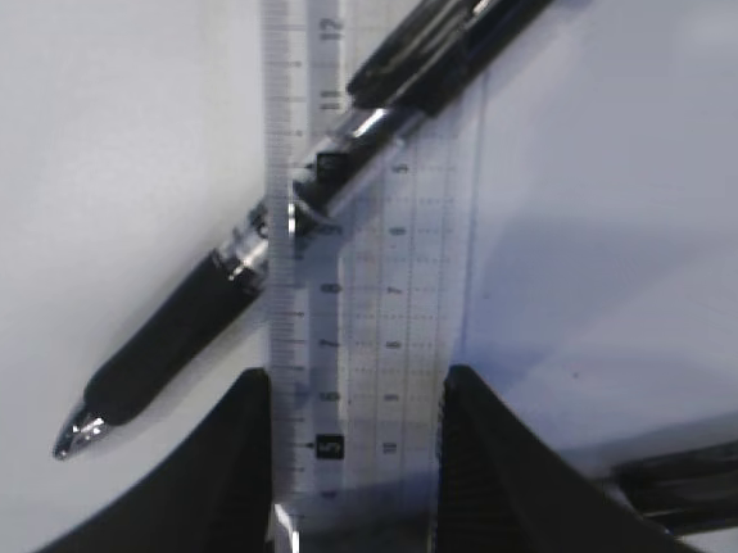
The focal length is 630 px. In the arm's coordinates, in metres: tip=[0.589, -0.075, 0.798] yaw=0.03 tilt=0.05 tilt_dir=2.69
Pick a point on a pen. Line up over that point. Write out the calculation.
Pen: at (474, 12)
Spot straight below the gripper: (352, 386)
Error right in the picture ≈ 0.018 m
Error up in the picture ≈ 0.067 m
Picture right, in the arm's axes = (cos(yaw), sin(yaw)) = (cos(0.03), sin(0.03)) = (1.000, 0.030)
Picture up, in the arm's axes = (-sin(yaw), cos(yaw)) = (-0.030, 1.000)
Move = error right · picture right + error up · picture up = 0.018 · (1.000, 0.030) + 0.067 · (-0.030, 1.000) = (0.016, 0.068) m
Target = tip + move = (0.589, -0.075) + (0.016, 0.068) = (0.605, -0.007) m
Distance to move = √(0.016² + 0.068²) = 0.070 m
Lined up before moving (within 0.02 m)? 0.070 ≥ 0.02, so no
